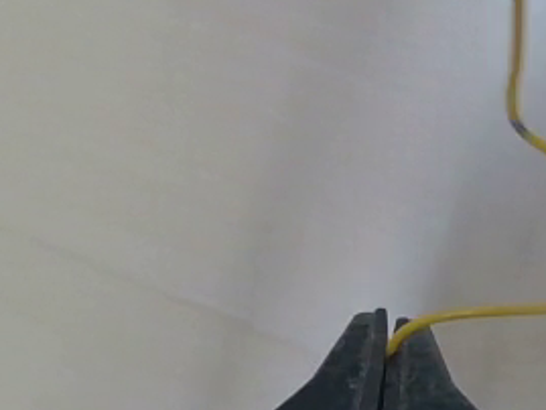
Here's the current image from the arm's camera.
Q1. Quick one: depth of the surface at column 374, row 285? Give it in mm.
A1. Approx. 205 mm.

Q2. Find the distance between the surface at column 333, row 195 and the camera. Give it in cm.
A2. Approx. 20.9 cm.

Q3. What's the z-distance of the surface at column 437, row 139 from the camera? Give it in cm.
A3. Approx. 20.2 cm.

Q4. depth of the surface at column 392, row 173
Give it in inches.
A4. Approx. 8.1 in.

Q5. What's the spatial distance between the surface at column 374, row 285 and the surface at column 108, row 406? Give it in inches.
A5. Approx. 3.2 in.

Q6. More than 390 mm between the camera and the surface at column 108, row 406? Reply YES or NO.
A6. NO.

